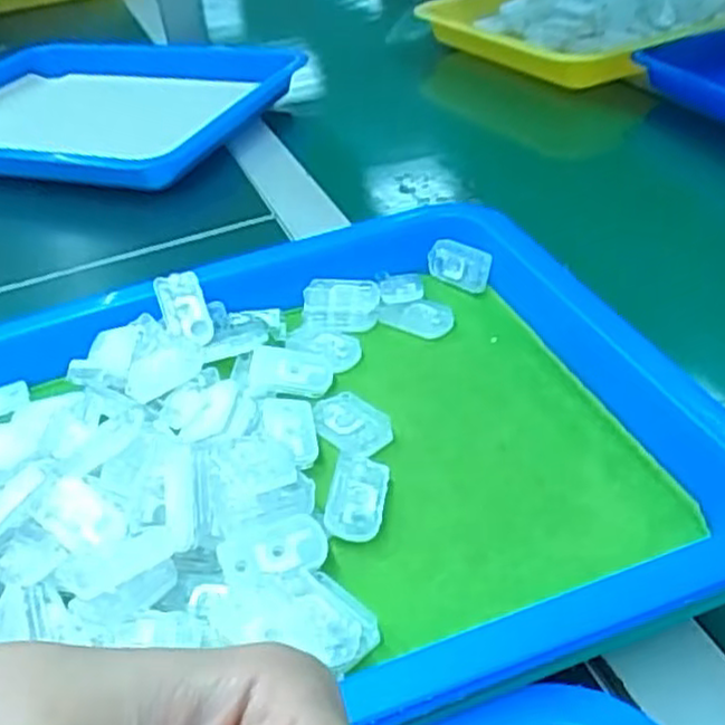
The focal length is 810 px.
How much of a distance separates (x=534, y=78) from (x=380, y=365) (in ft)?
1.438

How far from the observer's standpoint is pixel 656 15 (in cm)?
73.9

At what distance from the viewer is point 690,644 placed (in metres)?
0.268

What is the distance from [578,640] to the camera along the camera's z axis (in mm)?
228

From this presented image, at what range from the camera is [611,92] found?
0.687 metres

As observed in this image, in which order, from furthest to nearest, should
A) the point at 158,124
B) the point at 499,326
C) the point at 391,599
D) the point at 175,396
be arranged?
the point at 158,124
the point at 499,326
the point at 175,396
the point at 391,599

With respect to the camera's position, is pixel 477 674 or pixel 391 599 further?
pixel 391 599

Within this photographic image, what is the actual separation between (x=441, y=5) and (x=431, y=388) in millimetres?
652

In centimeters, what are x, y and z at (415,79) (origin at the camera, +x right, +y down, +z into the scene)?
(5.4, -29.2, 83.5)

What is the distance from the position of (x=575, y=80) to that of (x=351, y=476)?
0.501 m

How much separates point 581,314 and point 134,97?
634mm

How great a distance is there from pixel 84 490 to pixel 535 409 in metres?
0.186

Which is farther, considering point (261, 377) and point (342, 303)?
point (342, 303)

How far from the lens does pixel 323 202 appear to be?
632mm

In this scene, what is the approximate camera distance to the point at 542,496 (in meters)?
0.305

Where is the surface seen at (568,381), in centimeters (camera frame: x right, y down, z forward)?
(9.0, 0.8, 35.4)

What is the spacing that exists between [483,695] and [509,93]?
65.0 centimetres

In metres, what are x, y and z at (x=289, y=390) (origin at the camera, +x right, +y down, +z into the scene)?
(-0.032, 0.012, 0.359)

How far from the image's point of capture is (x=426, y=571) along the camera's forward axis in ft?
0.937

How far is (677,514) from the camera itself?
289 millimetres

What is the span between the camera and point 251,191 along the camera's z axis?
607 mm

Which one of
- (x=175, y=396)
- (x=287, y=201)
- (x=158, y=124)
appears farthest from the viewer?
(x=158, y=124)

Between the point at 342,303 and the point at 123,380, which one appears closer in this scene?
the point at 123,380
